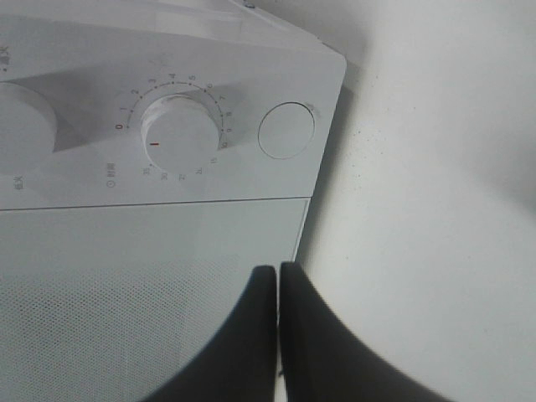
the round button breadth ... 0.03 m
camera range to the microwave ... 0.23 m
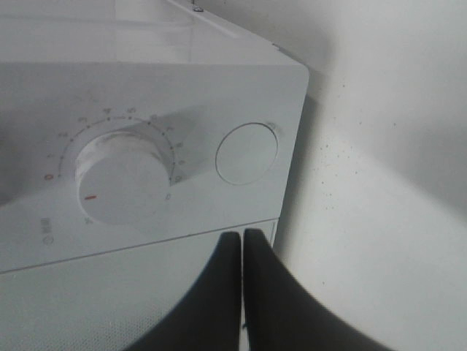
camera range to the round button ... 0.18 m
